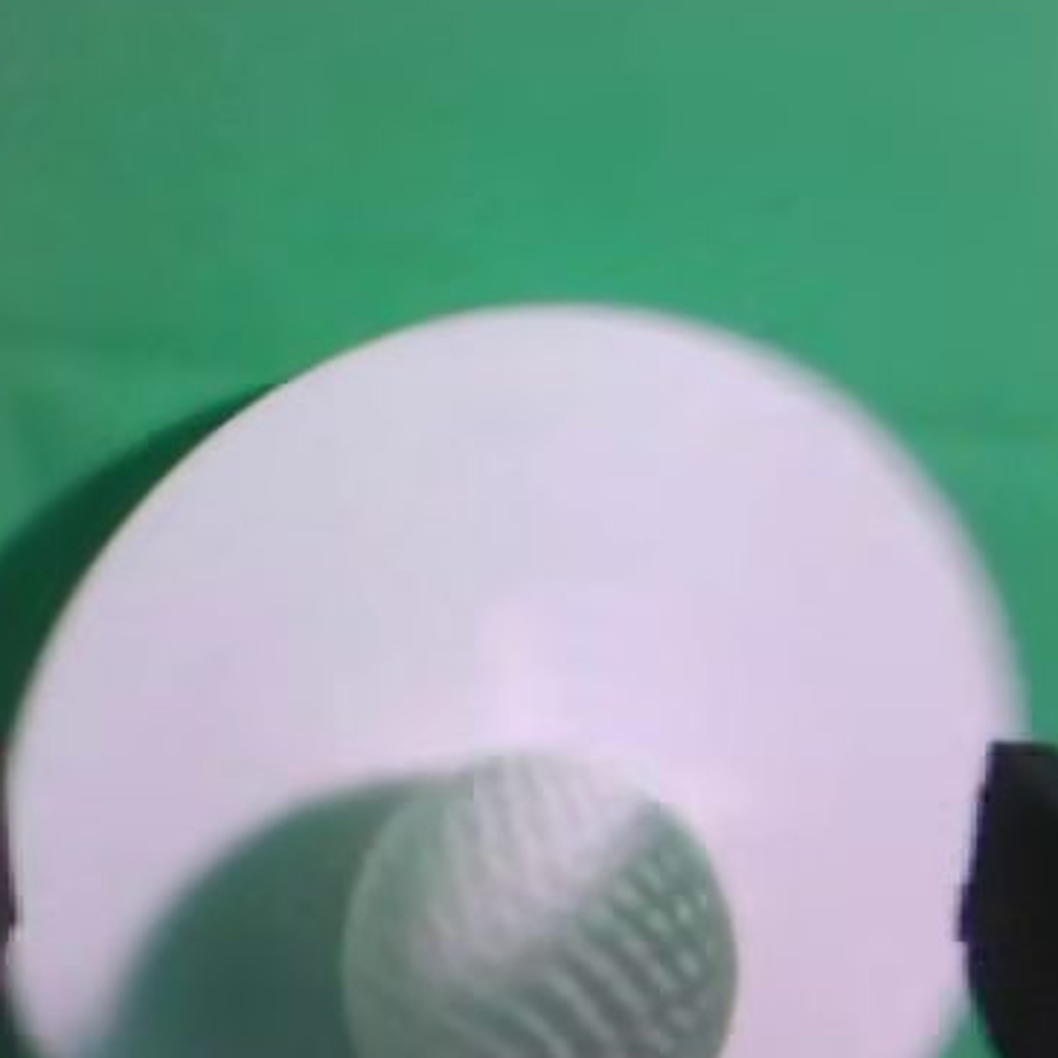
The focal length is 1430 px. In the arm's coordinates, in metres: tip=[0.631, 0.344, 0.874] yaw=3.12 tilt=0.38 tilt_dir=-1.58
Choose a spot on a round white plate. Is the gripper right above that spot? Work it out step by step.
Round white plate: pixel (536, 524)
Where the gripper would land: (495, 736)
Gap right in the picture ≈ 0.005 m
Gap up in the picture ≈ 0.026 m
Picture right, in the arm's axes = (cos(yaw), sin(yaw)) = (cos(3.12), sin(3.12)) = (-1.000, 0.022)
Picture up, in the arm's axes = (-sin(yaw), cos(yaw)) = (-0.022, -1.000)
Move = gap right * picture right + gap up * picture up = 0.005 * (-1.000, 0.022) + 0.026 * (-0.022, -1.000) = (-0.006, -0.026) m
New position = tip + move = (0.631, 0.344) + (-0.006, -0.026) = (0.625, 0.318) m
Distance to move = sqrt((-0.006)^2 + (-0.026)^2) = 0.027 m
Lined up (within 0.02 m)? 0.027 >= 0.02, so no
